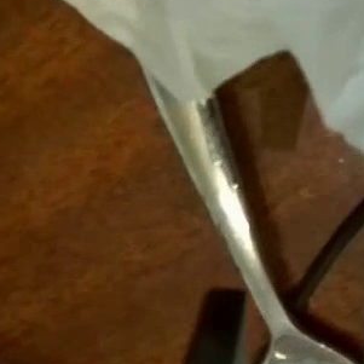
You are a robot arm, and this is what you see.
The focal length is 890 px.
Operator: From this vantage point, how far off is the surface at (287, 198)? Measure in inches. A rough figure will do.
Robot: 8 in
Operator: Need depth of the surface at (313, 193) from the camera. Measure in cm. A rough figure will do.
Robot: 21 cm
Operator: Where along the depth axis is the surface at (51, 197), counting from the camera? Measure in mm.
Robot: 227 mm
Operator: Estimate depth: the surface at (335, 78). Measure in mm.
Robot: 140 mm
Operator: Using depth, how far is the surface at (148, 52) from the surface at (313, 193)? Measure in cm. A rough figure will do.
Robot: 6 cm
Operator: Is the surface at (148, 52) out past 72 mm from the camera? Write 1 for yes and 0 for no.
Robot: 1
